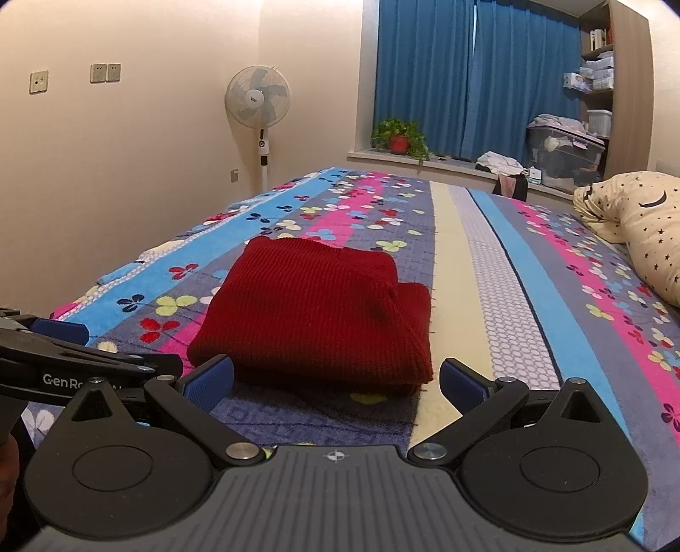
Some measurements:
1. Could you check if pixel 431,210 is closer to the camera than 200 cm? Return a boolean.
True
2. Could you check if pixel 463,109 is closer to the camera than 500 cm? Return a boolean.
True
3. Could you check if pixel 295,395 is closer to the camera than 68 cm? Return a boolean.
True
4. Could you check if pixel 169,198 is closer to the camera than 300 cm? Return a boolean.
True
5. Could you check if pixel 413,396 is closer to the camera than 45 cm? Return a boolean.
True
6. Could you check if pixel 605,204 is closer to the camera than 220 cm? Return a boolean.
True
